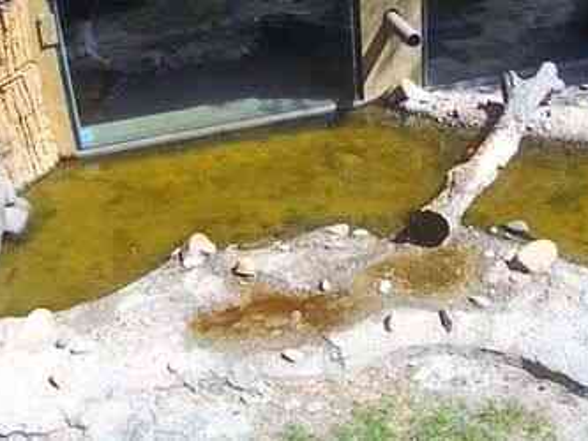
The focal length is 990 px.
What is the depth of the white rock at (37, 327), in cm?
426.6
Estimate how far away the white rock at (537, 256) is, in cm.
438.3
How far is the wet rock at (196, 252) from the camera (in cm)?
482.0
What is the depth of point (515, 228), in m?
4.824
